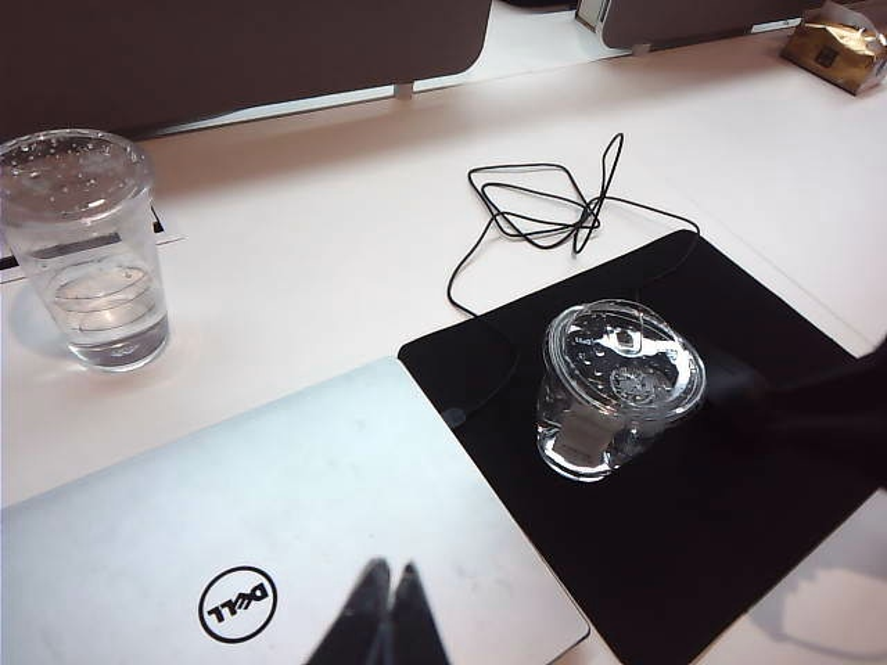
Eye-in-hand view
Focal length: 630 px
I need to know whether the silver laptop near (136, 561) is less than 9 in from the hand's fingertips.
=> Nope.
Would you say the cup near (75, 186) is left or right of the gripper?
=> Left!
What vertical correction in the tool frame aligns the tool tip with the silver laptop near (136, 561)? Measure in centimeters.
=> It's 20.1 cm down in the gripper's frame.
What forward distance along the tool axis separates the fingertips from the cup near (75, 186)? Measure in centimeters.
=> Still 28.9 cm.
